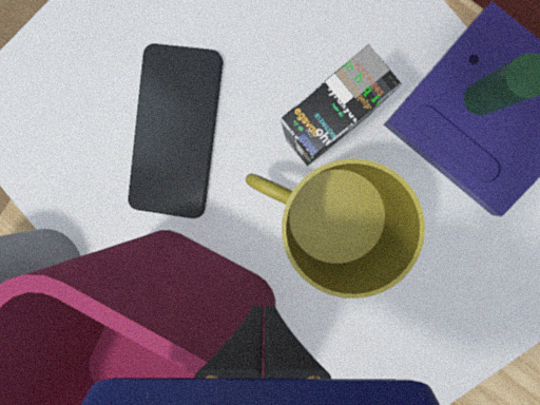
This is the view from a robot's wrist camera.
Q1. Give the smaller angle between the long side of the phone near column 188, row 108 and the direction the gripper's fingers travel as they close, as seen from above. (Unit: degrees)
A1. approximately 83 deg

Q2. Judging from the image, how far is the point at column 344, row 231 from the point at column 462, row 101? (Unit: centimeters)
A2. approximately 14 cm

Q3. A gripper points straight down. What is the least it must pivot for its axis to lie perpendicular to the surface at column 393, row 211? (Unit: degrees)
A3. approximately 90 deg

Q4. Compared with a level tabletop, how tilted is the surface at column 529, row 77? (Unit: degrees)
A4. approximately 0 deg

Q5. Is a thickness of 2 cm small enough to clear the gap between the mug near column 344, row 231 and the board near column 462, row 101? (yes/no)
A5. yes

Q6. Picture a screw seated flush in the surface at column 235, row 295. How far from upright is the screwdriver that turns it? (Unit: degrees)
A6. approximately 90 deg

